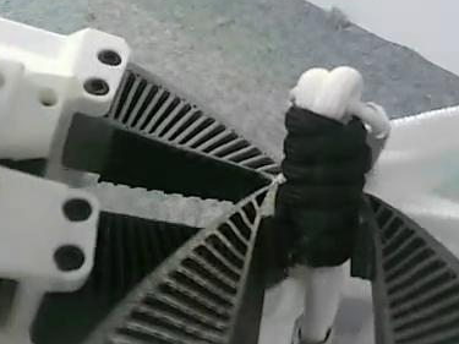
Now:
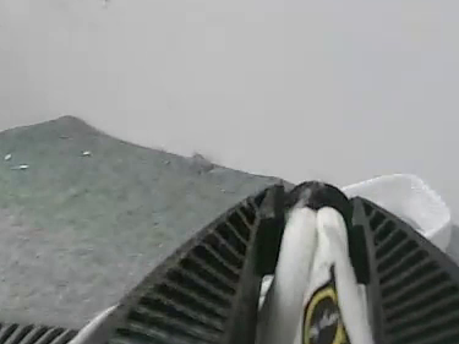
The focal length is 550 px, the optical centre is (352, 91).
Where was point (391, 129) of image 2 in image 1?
out of view
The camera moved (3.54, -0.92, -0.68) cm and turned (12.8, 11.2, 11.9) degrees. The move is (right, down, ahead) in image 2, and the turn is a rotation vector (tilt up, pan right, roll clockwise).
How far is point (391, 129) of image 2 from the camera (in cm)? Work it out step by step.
Match in image 1: out of view, so can't triangulate
Depth ≈ 62.8 cm
